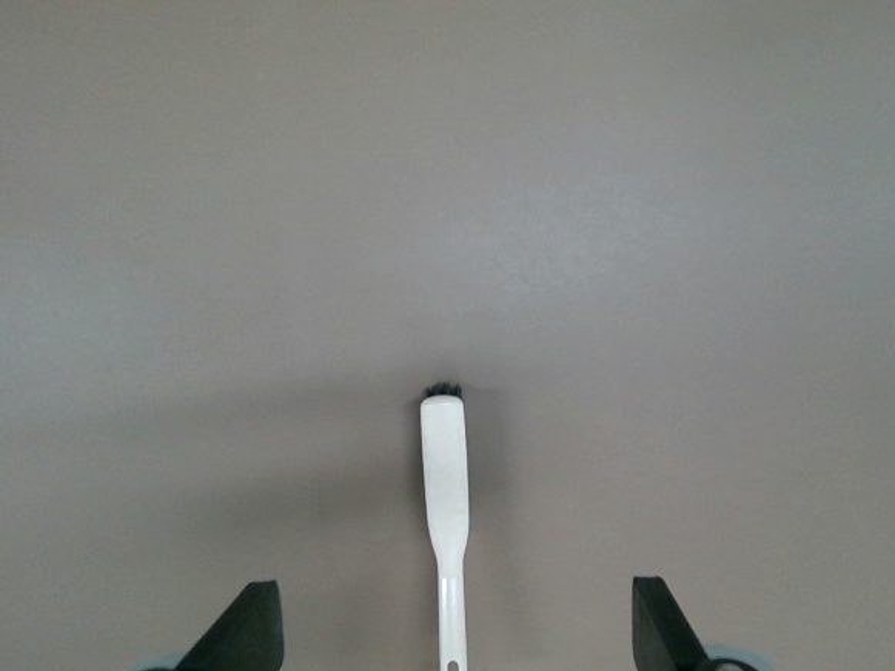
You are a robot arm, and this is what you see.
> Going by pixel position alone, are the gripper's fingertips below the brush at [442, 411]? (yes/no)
Yes.
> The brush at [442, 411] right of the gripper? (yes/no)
No.
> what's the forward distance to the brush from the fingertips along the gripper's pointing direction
The approach-axis offset between the TCP and the brush is 14.4 inches.
